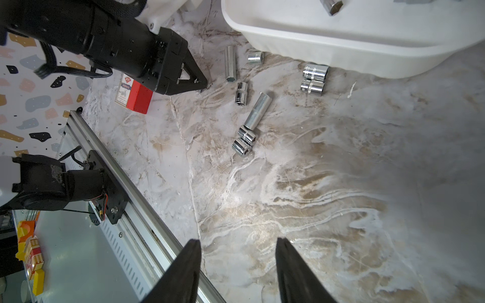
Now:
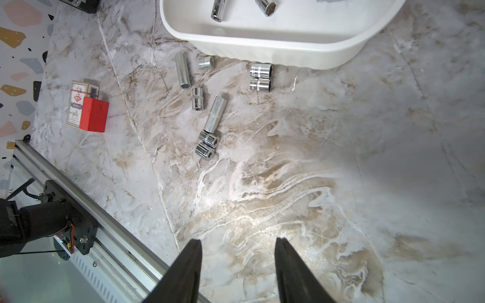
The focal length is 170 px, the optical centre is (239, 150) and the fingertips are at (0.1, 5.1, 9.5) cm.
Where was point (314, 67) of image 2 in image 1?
[380, 74]
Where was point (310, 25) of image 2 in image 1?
[380, 29]
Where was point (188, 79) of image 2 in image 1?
[234, 73]
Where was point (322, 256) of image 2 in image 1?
[357, 284]
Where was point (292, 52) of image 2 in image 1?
[357, 54]
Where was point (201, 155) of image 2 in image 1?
[237, 151]
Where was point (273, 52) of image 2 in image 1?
[335, 52]
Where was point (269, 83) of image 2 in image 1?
[323, 86]
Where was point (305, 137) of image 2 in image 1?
[356, 150]
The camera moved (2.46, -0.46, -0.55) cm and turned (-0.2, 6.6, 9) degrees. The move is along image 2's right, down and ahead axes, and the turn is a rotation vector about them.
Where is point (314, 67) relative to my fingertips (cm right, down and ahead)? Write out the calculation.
Same point in image 1: (380, 74)
Lens distortion: small
Without the rotation = (380, 74) rotated by (0.2, -6.6, -9) degrees = (338, 61)
Parallax in x = 338 - 314 = 24 px
Pixels from centre = 338 - 239 = 99 px
Depth = (focal length · move right - pixels from centre · move ahead) / parallax = (170 · 2.46 - 99 · (-0.55)) / 24 = (418.2 - (-54.45)) / 24 = 472.65 / 24 = 19.7 cm
Right of the camera ≈ 8.7 cm
Down from the camera ≈ -9.0 cm
Offset = (right, down, depth) - fingertips = (8.7, -9.0, 19.7) - (0.1, 5.1, 9.5) = (8.6, -14.1, 10.2) cm
Would the fingertips close on that exact spot? no
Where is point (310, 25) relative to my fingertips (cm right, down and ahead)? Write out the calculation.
Same point in image 1: (380, 29)
Lens distortion: small, but non-square pixels can throw off triangulation
Estimated depth ≈ 20.4 cm
Right of the camera ≈ 8.6 cm
Down from the camera ≈ -14.0 cm
Offset = (right, down, depth) - fingertips = (8.6, -14.0, 20.4) - (0.1, 5.1, 9.5) = (8.5, -19.1, 10.9) cm
Would the fingertips close on that exact spot? no
